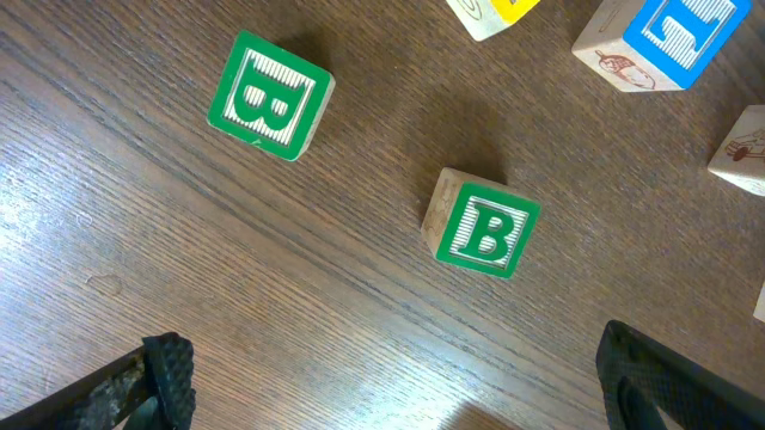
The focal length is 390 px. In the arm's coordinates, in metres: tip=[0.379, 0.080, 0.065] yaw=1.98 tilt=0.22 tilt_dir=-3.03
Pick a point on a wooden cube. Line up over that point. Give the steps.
Wooden cube: pixel (487, 17)
Going straight down, the gripper lands at: (370, 252)
Gap right in the picture ≈ 0.038 m
Gap up in the picture ≈ 0.089 m
Picture right, in the arm's axes = (cos(yaw), sin(yaw)) = (cos(1.98), sin(1.98)) = (-0.398, 0.917)
Picture up, in the arm's axes = (-sin(yaw), cos(yaw)) = (-0.917, -0.398)
Move = gap right × picture right + gap up × picture up = 0.038 × (-0.398, 0.917) + 0.089 × (-0.917, -0.398) = (-0.097, -0.001) m
Target = tip + move = (0.379, 0.080) + (-0.097, -0.001) = (0.282, 0.079) m
Distance to move = √((-0.097)² + (-0.001)²) = 0.097 m
Already lined up (within 0.02 m)? 0.097 ≥ 0.02, so no
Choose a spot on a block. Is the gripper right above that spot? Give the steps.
Block: pixel (275, 88)
Going straight down, the gripper lands at: (370, 252)
Gap right in the picture ≈ -0.031 m
Gap up in the picture ≈ 0.065 m
Picture right, in the arm's axes = (cos(yaw), sin(yaw)) = (cos(1.98), sin(1.98)) = (-0.398, 0.917)
Picture up, in the arm's axes = (-sin(yaw), cos(yaw)) = (-0.917, -0.398)
Move = gap right × picture right + gap up × picture up = -0.031 × (-0.398, 0.917) + 0.065 × (-0.917, -0.398) = (-0.047, -0.054) m
Target = tip + move = (0.379, 0.080) + (-0.047, -0.054) = (0.332, 0.026) m
Distance to move = √((-0.047)² + (-0.054)²) = 0.072 m
Lined up (within 0.02 m)? 0.072 ≥ 0.02, so no
